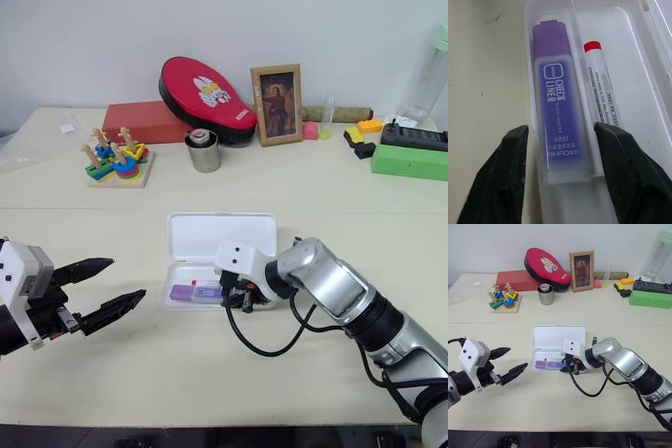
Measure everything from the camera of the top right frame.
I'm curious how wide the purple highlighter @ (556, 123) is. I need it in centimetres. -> about 2.6cm
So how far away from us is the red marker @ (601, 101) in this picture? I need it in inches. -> about 4.7in
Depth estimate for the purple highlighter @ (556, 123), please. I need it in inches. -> about 4.0in
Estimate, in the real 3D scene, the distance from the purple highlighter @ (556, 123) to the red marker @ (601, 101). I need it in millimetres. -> about 37mm
